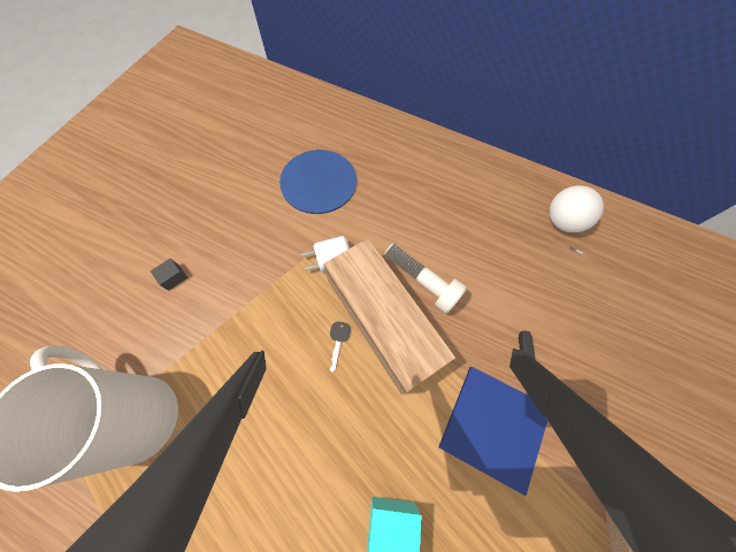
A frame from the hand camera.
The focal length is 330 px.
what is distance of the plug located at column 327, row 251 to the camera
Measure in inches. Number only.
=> 15.2
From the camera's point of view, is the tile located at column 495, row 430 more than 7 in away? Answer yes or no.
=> yes
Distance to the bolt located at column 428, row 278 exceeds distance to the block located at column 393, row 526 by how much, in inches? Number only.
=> 3.8
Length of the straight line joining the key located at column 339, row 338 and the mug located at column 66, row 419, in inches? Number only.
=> 10.3
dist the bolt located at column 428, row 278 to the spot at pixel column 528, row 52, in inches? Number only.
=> 17.7
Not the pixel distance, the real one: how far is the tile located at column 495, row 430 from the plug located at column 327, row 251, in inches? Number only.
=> 10.3
